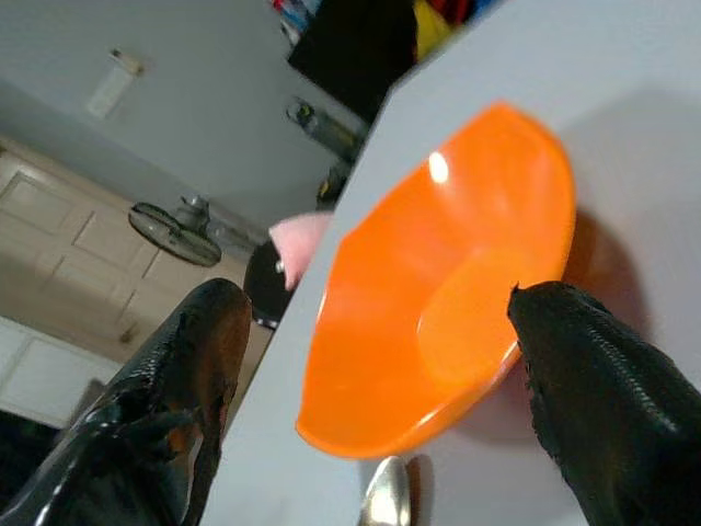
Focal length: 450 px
Question: Let me know whether pixel (x=646, y=226) is farther from the camera than 100 millimeters.
Answer: yes

Question: Compare the depth of pixel (x=621, y=89) and pixel (x=640, y=278); which is closer to the camera?
Answer: pixel (x=640, y=278)

Question: Tell me if pixel (x=424, y=503) is beyond 100 millimeters from the camera.
Answer: yes

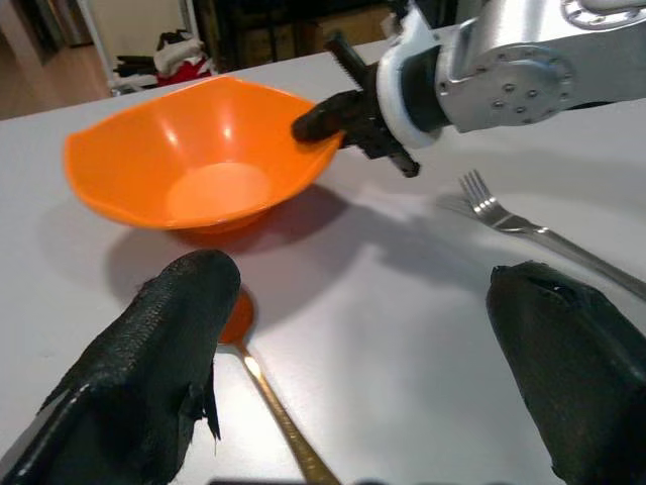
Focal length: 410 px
Question: Let me know whether pixel (x=400, y=296) is farther from the camera than 600 millimeters.
Answer: no

Question: Compare the depth of pixel (x=446, y=81) and pixel (x=92, y=348); which is closer to the camera?
Answer: pixel (x=92, y=348)

Question: Tell me if pixel (x=217, y=167) is beyond 200 millimeters from the camera.
Answer: yes

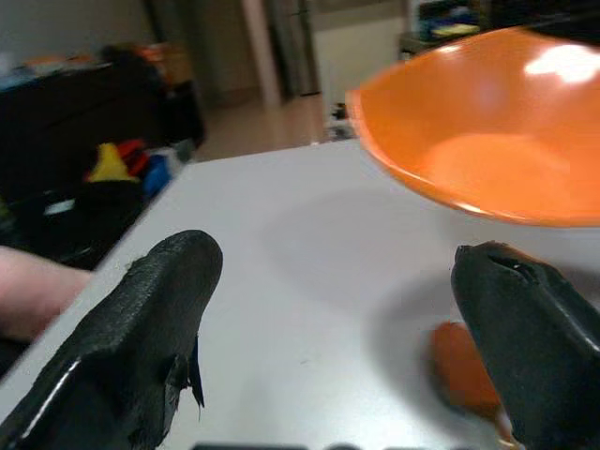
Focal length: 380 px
Question: Let me know whether pixel (x=367, y=86) is farther from the camera than 100 millimeters.
Answer: yes

Question: Compare the depth of pixel (x=525, y=430) and pixel (x=416, y=88); which is closer to the camera?
Answer: pixel (x=525, y=430)

Question: Tell me if pixel (x=390, y=113) is beyond 470 millimeters from the camera.
Answer: no

